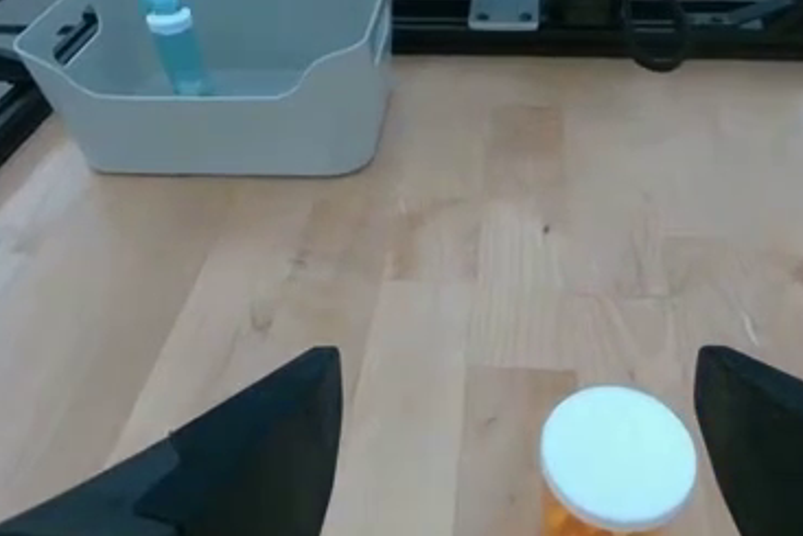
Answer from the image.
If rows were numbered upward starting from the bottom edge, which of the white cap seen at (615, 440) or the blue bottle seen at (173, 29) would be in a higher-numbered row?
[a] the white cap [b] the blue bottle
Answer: b
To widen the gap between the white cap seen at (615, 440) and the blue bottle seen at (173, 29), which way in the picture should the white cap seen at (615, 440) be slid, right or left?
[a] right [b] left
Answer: a
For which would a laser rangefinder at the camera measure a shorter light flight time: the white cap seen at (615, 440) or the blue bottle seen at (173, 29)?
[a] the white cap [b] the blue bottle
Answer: a
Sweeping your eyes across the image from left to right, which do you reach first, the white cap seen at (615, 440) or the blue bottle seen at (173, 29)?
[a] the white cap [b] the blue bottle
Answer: b
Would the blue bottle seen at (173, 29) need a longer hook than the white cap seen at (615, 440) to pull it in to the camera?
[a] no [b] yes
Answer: b
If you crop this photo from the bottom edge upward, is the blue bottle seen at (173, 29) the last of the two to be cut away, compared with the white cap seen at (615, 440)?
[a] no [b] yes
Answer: b
